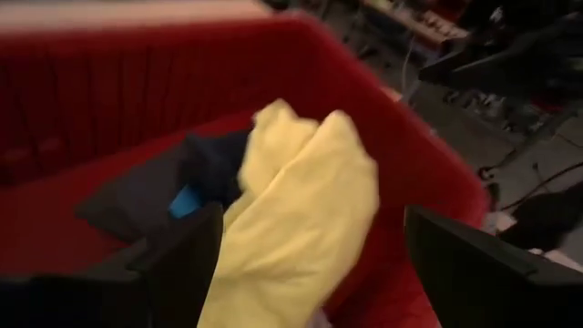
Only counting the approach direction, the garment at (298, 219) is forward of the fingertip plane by 14.1 centimeters.
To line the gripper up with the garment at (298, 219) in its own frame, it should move 0.7 centimeters to the left and 8.1 centimeters down.
